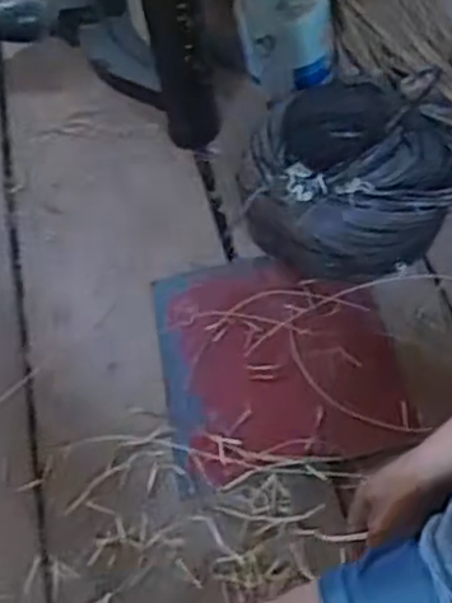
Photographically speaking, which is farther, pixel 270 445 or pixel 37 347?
pixel 37 347

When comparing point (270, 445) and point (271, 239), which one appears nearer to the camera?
point (270, 445)

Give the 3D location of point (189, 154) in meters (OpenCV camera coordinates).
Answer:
(-0.060, -0.239, 1.252)

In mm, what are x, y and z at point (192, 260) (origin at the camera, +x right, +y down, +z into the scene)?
(-48, -62, 1152)

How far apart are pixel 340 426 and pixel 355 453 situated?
0.037 meters

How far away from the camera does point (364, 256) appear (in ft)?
3.506

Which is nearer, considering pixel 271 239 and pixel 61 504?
pixel 61 504

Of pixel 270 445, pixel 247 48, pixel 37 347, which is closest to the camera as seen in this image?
pixel 270 445

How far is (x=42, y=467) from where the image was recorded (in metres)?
1.016

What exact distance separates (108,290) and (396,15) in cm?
70.9

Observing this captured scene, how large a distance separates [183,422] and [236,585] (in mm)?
199

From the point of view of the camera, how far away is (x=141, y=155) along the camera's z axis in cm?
125.7

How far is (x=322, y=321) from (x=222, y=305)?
142 millimetres

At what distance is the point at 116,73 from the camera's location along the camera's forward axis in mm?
1317

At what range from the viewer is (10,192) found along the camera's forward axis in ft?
4.052

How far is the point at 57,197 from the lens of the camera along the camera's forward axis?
123.7 centimetres

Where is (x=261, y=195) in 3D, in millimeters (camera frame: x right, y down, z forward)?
(48, -144, 1046)

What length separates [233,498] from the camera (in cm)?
96.0

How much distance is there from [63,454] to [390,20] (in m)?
0.902

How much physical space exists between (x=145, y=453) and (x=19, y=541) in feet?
0.552

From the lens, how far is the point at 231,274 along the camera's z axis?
1.129m

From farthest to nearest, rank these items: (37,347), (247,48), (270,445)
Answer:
(247,48), (37,347), (270,445)

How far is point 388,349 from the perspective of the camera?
1.045 m
